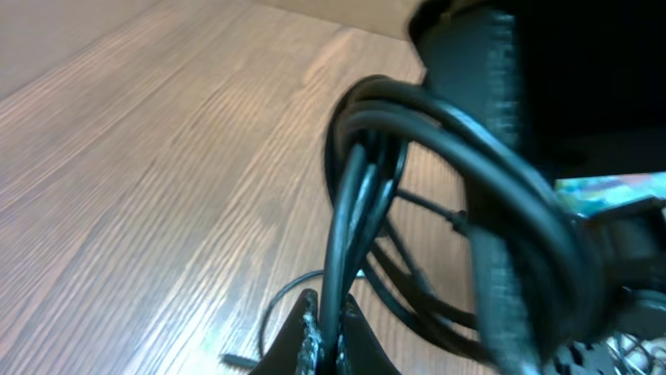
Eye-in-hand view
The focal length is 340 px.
[request] Which lies at the greater depth: pixel (x=287, y=95) or pixel (x=379, y=40)?
(A) pixel (x=287, y=95)
(B) pixel (x=379, y=40)
[reply] B
[request] Say whether pixel (x=34, y=24) sits closer to the lens than pixel (x=81, y=340) does.
(A) Yes
(B) No
[reply] B
[request] For this photo, is pixel (x=479, y=99) or pixel (x=272, y=73) closer to the camera?
(A) pixel (x=479, y=99)
(B) pixel (x=272, y=73)
[reply] A
[request] In this picture, how far from the camera is pixel (x=247, y=177)?
(A) 33 inches
(B) 17 inches
[reply] B
